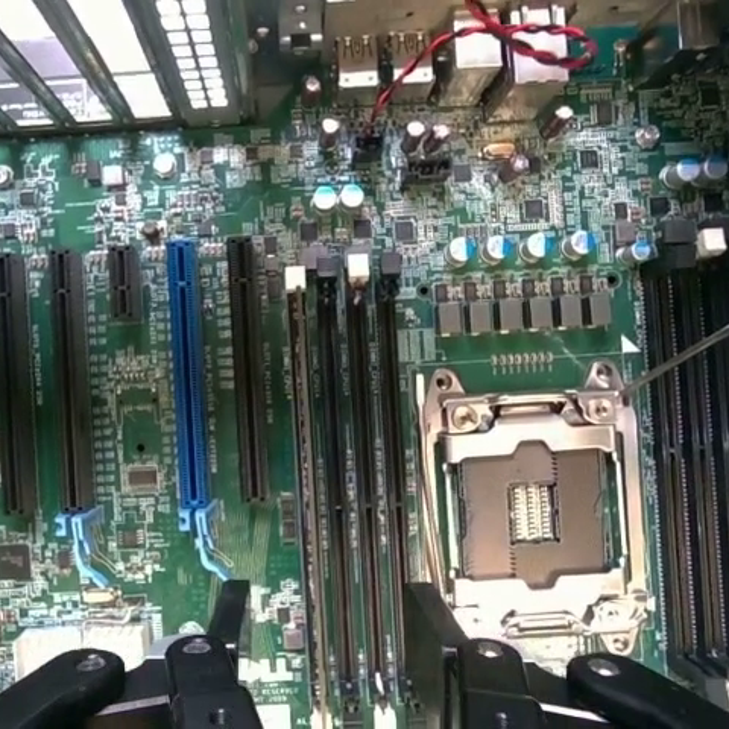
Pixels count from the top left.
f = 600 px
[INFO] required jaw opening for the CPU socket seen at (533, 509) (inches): 3.0
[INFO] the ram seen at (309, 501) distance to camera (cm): 20.6
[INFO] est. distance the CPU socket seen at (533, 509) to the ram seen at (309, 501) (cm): 7.8
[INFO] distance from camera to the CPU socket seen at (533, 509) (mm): 206
